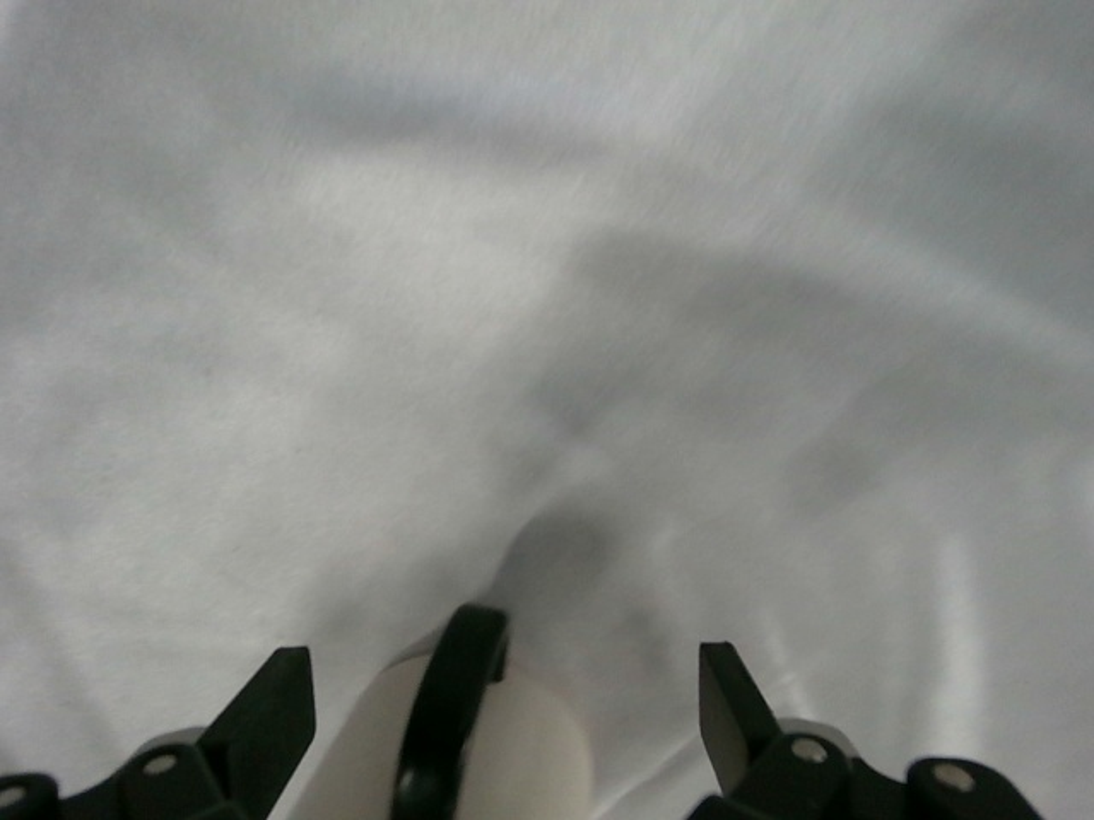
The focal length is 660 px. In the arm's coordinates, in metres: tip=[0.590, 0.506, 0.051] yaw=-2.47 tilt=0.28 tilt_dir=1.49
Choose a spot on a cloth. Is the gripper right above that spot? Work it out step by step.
Cloth: pixel (655, 325)
Spot straight below the gripper: (549, 543)
Offset right in the picture ≈ 0.031 m
Offset up in the picture ≈ 0.073 m
Picture right, in the arm's axes = (cos(yaw), sin(yaw)) = (cos(-2.47), sin(-2.47)) = (-0.783, -0.622)
Picture up, in the arm's axes = (-sin(yaw), cos(yaw)) = (0.622, -0.783)
Move = offset right × picture right + offset up × picture up = 0.031 × (-0.783, -0.622) + 0.073 × (0.622, -0.783) = (0.021, -0.076) m
New position = tip + move = (0.590, 0.506) + (0.021, -0.076) = (0.611, 0.430) m
Distance to move = √(0.021² + (-0.076)²) = 0.079 m
Lined up (within 0.02 m)? 0.079 ≥ 0.02, so no
